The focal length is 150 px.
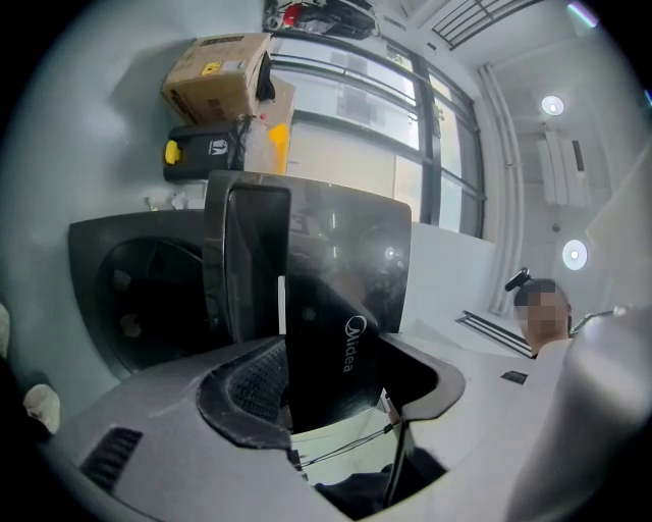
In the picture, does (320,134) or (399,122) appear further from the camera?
(399,122)

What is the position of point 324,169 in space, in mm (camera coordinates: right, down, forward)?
(-64, -890, 1440)

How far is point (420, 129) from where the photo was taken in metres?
1.68

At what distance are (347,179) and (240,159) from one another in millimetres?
1170

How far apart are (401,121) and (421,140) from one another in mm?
388

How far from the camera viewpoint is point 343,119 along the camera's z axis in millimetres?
1368

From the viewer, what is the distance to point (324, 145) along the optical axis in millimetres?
1394

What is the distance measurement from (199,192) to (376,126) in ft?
6.45

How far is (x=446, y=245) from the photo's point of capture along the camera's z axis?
1695 mm

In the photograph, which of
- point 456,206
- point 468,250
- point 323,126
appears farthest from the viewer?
point 456,206

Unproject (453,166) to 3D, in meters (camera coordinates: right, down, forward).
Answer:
(2.122, -1.575, 2.021)

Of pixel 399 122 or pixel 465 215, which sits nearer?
pixel 399 122

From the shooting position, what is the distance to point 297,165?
4.462 ft

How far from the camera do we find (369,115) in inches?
56.84

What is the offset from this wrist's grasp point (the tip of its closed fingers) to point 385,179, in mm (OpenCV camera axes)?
(639, -975, 1554)

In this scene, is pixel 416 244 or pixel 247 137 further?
pixel 416 244

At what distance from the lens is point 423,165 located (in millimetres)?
1806

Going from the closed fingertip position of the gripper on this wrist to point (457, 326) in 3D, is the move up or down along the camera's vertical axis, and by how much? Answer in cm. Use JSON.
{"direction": "down", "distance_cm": 87.3}

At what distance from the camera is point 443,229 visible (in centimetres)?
163.8

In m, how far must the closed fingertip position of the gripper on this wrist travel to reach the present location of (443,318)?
2.68

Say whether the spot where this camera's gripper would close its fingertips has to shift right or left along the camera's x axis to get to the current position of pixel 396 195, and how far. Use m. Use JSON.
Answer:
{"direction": "right", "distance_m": 0.802}

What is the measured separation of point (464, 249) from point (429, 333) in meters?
1.32

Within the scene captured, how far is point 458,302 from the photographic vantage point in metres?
2.04

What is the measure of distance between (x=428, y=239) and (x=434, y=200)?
28.38 inches

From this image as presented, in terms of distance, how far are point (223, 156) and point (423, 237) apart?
1827 millimetres

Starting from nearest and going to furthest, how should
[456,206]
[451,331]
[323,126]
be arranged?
[323,126] < [451,331] < [456,206]

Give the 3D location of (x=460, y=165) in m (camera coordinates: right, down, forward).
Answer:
(2.406, -1.707, 2.100)
